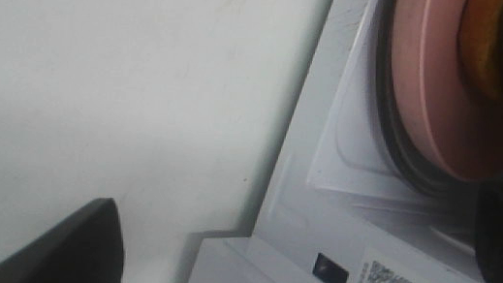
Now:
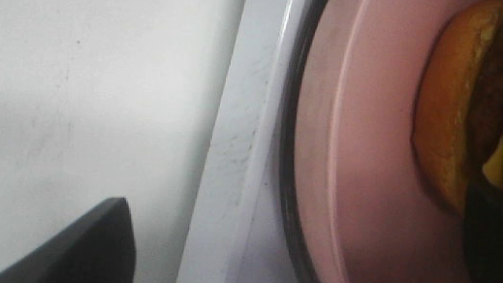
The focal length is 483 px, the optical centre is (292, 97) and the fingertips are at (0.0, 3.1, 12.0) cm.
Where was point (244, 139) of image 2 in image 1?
[356, 11]
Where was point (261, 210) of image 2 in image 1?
[361, 61]
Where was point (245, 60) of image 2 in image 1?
out of view
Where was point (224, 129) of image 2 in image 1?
[340, 6]
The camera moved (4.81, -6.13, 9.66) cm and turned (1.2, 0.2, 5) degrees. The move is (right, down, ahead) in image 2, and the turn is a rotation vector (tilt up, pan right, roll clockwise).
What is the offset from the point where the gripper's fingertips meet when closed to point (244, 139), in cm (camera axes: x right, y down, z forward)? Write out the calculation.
Match in image 1: (356, 11)
Lens distortion: small
Corrected for the turn = (356, 11) rotated by (-1.2, -0.2, -5) degrees = (347, 16)
Disparity in y = 16 - 139 = -123 px
Pixels from centre = 16 - 97 = -81 px
Depth = (focal length * move down - pixels from centre * move ahead) / disparity = (483 * (-6.13) - (-81) * 9.66) / (-123) = (-2960.79 - (-782.46)) / (-123) = -2178.33 / (-123) = 17.7 cm
Right of the camera = (x - centre x) * depth / focal length = (244 - 292) * 17.7 / 483 = -1.8 cm
Down from the camera = (y - centre y) * depth / focal length = (139 - 97) * 17.7 / 483 = 1.5 cm
From the fingertips = (right, down, depth) - fingertips = (-1.8, 1.5, 17.7) - (0.0, 3.1, 12.0) = (-1.8, -1.6, 5.7) cm
Between the fingers? no
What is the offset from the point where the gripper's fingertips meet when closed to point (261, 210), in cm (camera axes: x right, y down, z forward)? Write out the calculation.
Match in image 1: (361, 61)
Lens distortion: small
Corrected for the turn = (361, 61) rotated by (-1.2, -0.2, -5) degrees = (356, 65)
Disparity in y = 65 - 210 = -145 px
Pixels from centre = 65 - 97 = -32 px
Depth = (focal length * move down - pixels from centre * move ahead) / disparity = (483 * (-6.13) - (-32) * 9.66) / (-145) = (-2960.79 - (-309.12)) / (-145) = -2651.67 / (-145) = 18.3 cm
Right of the camera = (x - centre x) * depth / focal length = (261 - 292) * 18.3 / 483 = -1.2 cm
Down from the camera = (y - centre y) * depth / focal length = (210 - 97) * 18.3 / 483 = 4.3 cm
From the fingertips = (right, down, depth) - fingertips = (-1.2, 4.3, 18.3) - (0.0, 3.1, 12.0) = (-1.2, 1.2, 6.3) cm
Between the fingers? no
